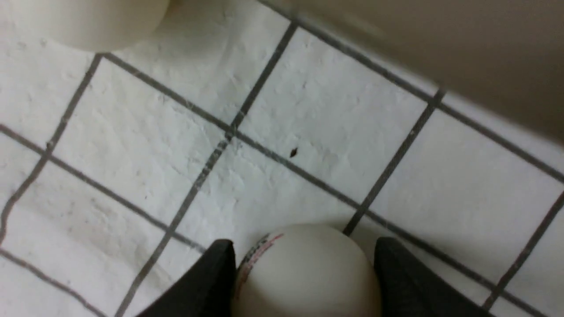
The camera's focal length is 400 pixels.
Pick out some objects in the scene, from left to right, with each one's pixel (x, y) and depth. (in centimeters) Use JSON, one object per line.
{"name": "beige plastic object", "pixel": [94, 25], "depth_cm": 10.0}
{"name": "white round object", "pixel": [305, 270], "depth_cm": 9.2}

